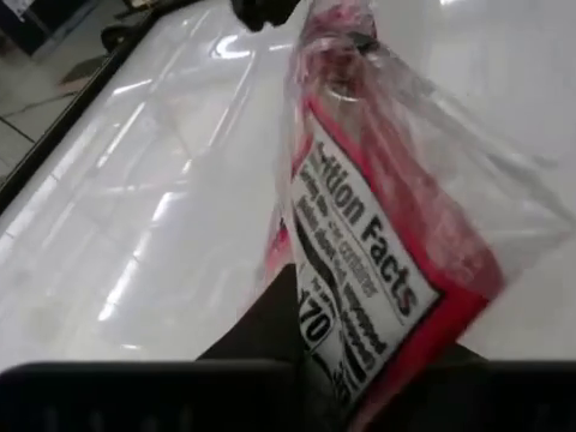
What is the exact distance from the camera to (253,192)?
28.3cm

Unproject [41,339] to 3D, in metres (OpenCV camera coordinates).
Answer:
(-0.180, 0.090, 0.276)

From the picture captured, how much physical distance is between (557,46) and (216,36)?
1.294 ft

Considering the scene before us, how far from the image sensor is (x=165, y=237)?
0.292m

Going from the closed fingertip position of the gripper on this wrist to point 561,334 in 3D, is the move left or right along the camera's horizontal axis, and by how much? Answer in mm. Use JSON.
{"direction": "right", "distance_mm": 100}

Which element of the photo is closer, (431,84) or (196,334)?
(196,334)

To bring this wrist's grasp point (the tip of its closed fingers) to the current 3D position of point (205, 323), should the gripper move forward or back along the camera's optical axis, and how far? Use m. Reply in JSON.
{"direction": "forward", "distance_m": 0.116}

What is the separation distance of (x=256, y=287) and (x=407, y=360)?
17.4cm

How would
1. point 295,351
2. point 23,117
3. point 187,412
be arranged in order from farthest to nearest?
point 23,117 > point 295,351 > point 187,412

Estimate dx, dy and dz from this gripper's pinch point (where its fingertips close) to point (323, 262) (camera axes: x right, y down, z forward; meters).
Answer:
(-0.001, -0.012, -0.039)

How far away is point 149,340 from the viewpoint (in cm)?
23.5

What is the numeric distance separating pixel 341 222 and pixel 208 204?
0.238 meters

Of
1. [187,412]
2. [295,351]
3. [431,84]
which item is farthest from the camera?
[431,84]

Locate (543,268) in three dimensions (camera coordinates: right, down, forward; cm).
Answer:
(11.2, 2.3, 17.2)

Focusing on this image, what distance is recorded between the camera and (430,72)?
0.289 metres

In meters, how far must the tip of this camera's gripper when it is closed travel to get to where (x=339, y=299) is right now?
0.044

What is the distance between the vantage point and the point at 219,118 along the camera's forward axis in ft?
1.223

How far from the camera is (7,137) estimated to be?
3115 mm

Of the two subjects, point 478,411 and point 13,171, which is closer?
point 478,411

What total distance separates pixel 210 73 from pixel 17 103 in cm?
443.9

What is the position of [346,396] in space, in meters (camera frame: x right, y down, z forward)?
(0.010, 0.030, 0.065)

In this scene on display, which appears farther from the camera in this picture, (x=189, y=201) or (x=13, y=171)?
(x=13, y=171)

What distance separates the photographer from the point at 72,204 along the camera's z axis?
0.385 metres

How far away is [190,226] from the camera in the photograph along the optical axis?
28.8cm

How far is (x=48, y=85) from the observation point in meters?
3.904

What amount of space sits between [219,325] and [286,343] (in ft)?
0.553

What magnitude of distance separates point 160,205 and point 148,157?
0.278ft
